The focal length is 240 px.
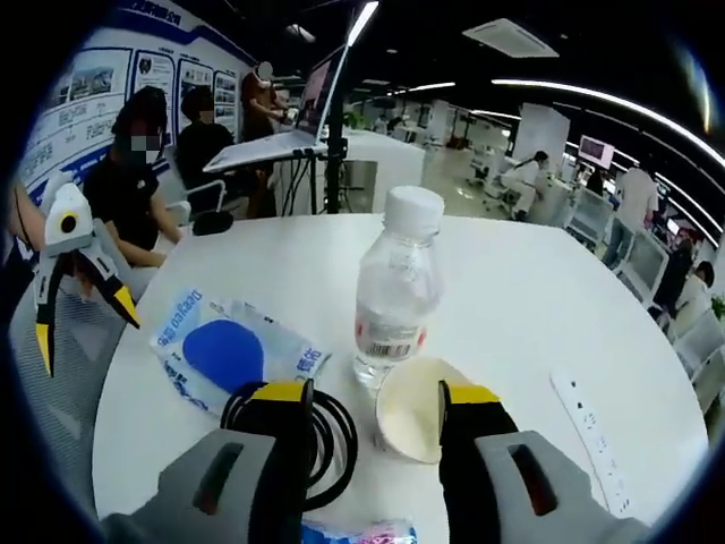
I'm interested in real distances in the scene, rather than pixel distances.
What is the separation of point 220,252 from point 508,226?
0.71 meters

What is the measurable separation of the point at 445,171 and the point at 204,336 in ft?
16.76

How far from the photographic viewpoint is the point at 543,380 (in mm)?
220

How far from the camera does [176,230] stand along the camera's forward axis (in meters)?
0.69

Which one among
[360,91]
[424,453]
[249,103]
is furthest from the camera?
[360,91]

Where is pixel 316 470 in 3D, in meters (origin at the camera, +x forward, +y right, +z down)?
(0.140, -0.046, 0.156)

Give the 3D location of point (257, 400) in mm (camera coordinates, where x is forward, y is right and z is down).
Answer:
(76, -45, 48)

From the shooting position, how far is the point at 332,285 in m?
0.33

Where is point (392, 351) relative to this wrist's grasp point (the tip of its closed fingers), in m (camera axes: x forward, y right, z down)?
(0.037, 0.002, -0.001)

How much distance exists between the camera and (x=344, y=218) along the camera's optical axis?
50.3 cm

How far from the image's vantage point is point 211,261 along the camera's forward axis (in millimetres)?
340

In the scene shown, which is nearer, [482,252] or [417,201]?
[417,201]

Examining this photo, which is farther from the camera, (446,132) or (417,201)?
(446,132)

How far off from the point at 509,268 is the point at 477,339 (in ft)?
0.71

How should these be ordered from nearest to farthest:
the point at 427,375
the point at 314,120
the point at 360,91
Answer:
the point at 427,375, the point at 314,120, the point at 360,91

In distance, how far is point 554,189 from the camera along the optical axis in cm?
223.5

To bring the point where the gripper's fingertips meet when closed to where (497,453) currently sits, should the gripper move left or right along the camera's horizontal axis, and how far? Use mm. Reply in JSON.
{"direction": "right", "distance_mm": 23}

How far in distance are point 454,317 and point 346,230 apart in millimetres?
267

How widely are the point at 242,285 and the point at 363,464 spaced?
275 mm

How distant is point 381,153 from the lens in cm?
165.6

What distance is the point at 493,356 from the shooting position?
0.25 m

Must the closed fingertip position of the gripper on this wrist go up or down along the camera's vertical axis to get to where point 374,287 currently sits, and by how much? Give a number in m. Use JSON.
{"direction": "up", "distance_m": 0.049}

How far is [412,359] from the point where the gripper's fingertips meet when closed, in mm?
28

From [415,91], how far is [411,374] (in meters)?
5.68

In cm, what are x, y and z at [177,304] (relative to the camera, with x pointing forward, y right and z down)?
(22.6, -25.0, 3.6)

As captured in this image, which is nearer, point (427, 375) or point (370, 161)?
point (427, 375)

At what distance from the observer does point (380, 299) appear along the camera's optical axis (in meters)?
0.14
